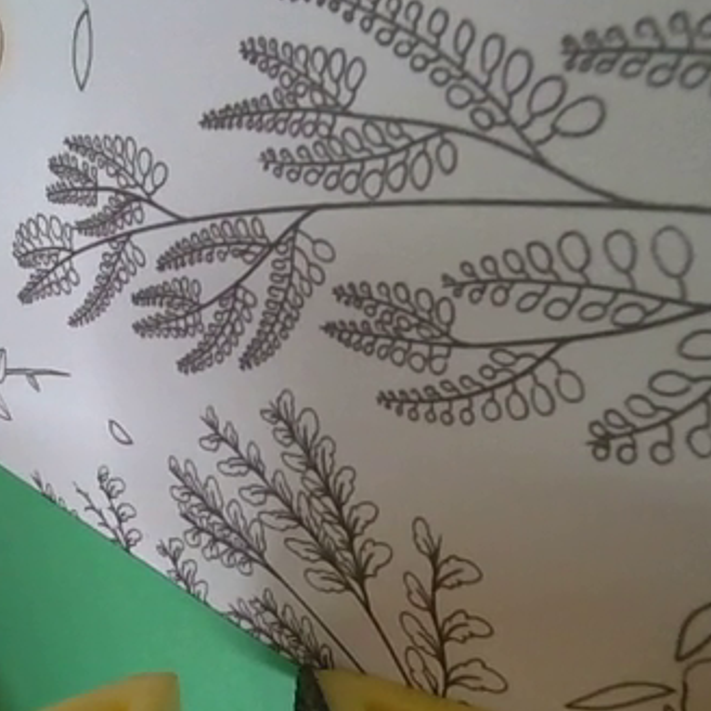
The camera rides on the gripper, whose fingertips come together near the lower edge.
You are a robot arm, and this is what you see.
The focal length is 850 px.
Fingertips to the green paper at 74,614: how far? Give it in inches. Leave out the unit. 1.6
